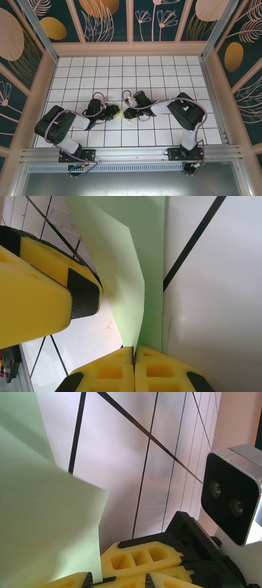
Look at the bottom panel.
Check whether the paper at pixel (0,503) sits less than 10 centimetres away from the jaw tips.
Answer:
Yes.
